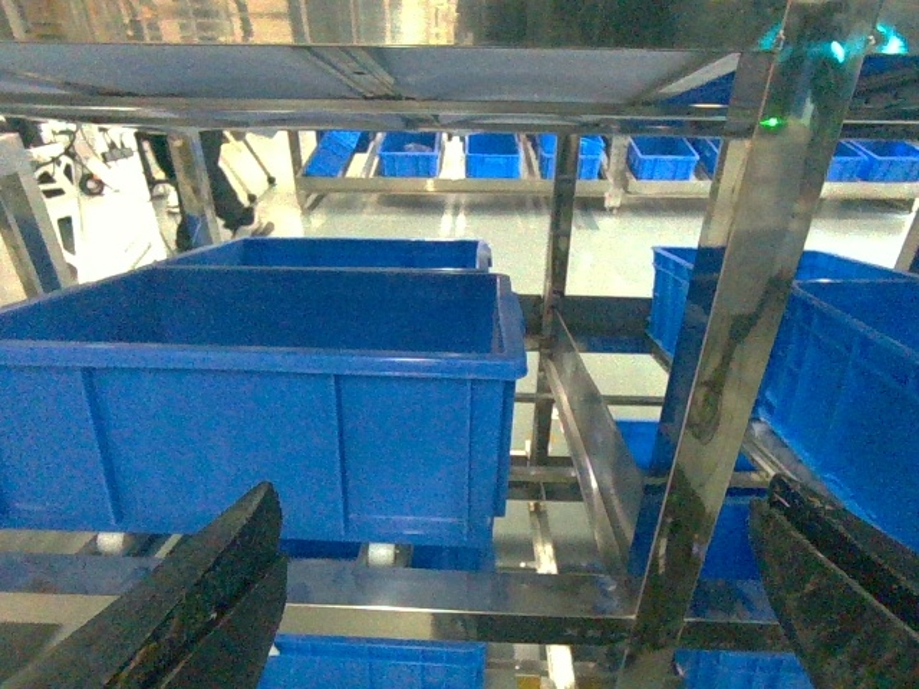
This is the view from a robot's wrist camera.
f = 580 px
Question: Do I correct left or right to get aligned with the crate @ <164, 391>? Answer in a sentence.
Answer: It's left for the crate @ <164, 391>.

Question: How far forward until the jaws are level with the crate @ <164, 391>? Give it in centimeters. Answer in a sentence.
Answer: I'd say 28.6 cm.

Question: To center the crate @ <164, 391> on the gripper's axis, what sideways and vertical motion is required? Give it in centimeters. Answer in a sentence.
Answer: It's 23.7 cm to the left and 17.0 cm down in the gripper's frame.

